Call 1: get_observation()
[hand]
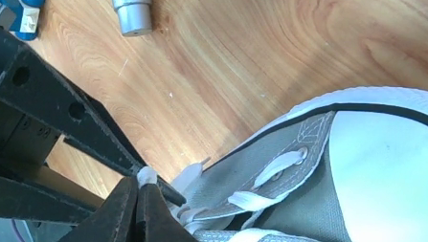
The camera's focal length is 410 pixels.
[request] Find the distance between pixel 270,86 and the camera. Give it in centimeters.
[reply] 26.0 cm
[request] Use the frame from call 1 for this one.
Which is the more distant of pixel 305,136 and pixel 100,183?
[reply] pixel 100,183
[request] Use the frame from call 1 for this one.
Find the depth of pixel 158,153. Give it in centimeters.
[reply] 34.4 cm
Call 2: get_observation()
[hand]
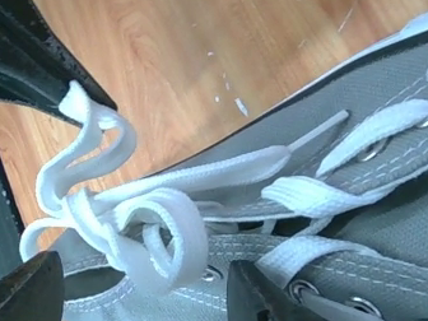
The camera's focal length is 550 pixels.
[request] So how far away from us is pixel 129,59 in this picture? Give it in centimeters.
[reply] 26.1 cm
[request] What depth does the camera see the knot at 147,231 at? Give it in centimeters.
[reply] 14.6 cm
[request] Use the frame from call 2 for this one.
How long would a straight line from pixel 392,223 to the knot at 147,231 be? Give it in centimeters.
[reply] 6.2 cm
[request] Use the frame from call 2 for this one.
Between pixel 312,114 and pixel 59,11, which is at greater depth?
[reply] pixel 59,11
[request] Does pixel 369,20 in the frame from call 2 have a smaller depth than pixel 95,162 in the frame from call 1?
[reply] yes
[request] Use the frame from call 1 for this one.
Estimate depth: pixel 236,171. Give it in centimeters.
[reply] 23.9 cm
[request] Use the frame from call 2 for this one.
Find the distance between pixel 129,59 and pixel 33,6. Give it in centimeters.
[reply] 9.6 cm
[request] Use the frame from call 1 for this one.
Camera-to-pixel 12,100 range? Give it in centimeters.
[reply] 14.2 cm
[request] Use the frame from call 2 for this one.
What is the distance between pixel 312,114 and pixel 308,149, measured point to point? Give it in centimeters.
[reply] 1.2 cm
